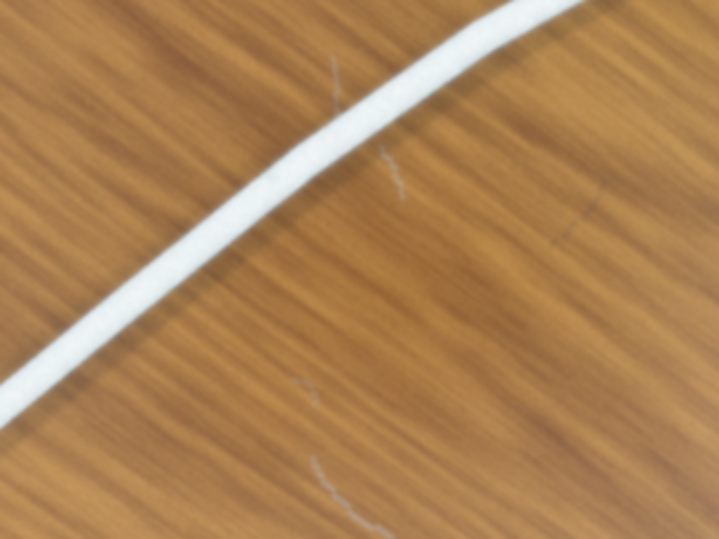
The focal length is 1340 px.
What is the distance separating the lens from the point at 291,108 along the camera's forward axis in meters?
0.163

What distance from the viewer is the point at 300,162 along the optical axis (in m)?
0.160

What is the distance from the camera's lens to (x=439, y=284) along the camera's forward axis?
0.165 metres

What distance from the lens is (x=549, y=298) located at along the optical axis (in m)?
0.165

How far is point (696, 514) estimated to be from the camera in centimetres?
16.8

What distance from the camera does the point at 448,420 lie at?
16.7 cm

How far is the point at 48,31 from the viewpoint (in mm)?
163
